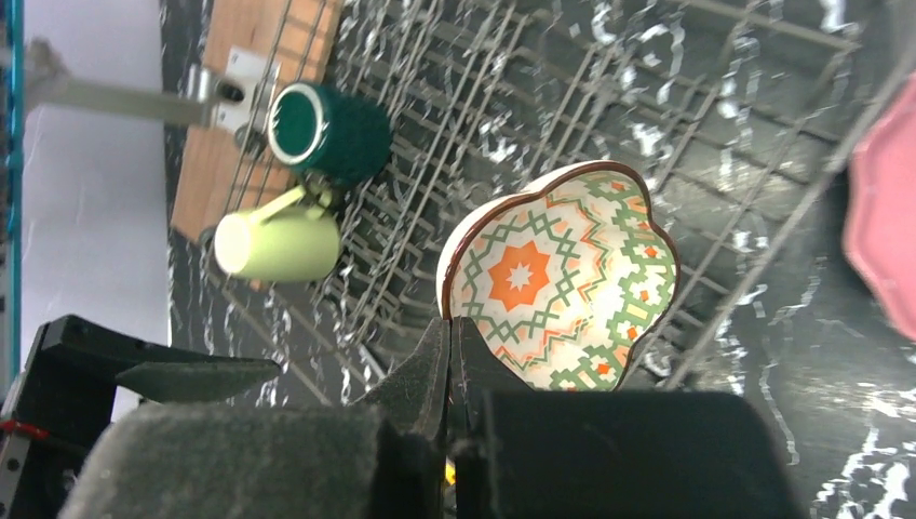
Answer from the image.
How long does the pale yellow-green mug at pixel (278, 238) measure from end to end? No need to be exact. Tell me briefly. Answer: It comes to about 5 inches.
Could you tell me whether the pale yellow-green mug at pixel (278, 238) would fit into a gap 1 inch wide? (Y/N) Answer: N.
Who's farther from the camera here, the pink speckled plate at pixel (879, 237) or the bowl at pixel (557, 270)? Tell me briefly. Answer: The more distant is the pink speckled plate.
